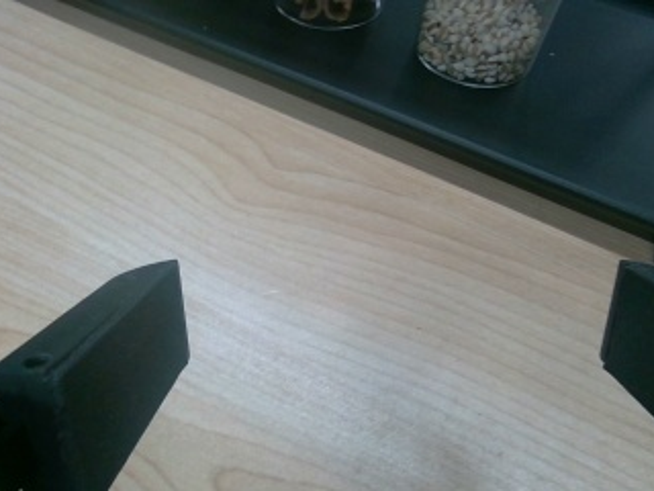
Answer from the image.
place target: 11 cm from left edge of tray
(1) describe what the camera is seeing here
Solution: A light wood-grain surface seen between two dark gripper fingers, with a black tray or shelf at the top holding two clear containers that are partly cut off.
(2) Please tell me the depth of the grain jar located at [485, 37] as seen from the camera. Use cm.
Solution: 20.4 cm
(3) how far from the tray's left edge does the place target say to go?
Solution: The place target says 11 cm.
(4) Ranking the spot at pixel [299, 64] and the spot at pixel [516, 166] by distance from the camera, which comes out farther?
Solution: the spot at pixel [299, 64]
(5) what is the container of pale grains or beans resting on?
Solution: It's on the black tray or shelf surface.
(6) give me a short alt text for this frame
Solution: Wrist view of an open gripper over a pale wooden tabletop.
